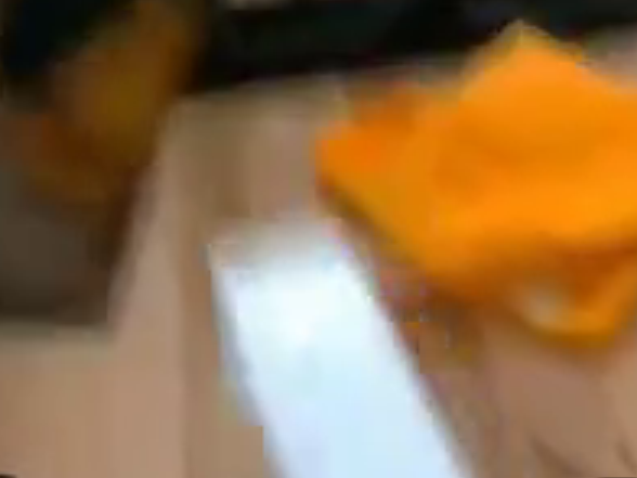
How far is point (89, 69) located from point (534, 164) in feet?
1.055

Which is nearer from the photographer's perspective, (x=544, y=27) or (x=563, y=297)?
(x=563, y=297)

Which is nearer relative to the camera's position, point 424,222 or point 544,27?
point 424,222

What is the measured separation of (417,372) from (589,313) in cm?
8.0

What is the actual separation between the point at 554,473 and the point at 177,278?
0.212 meters

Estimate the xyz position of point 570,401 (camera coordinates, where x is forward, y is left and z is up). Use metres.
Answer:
(0.455, -0.106, -0.070)

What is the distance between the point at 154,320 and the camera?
20.12 inches

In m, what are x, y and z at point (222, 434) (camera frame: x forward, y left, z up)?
(0.455, 0.042, -0.086)

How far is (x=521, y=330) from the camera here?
48.8 cm

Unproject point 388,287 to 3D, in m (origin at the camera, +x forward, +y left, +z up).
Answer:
(0.513, -0.032, -0.024)

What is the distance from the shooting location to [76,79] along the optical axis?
236mm

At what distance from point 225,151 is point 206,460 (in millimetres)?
219

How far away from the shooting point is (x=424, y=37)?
2.100ft

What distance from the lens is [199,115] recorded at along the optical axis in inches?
25.20

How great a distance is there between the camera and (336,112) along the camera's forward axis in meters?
0.625

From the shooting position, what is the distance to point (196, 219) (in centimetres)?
56.6

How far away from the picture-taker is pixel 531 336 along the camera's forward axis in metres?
0.484

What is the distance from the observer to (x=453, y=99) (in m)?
0.563

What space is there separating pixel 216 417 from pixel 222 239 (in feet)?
0.393

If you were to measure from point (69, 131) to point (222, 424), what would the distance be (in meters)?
0.240
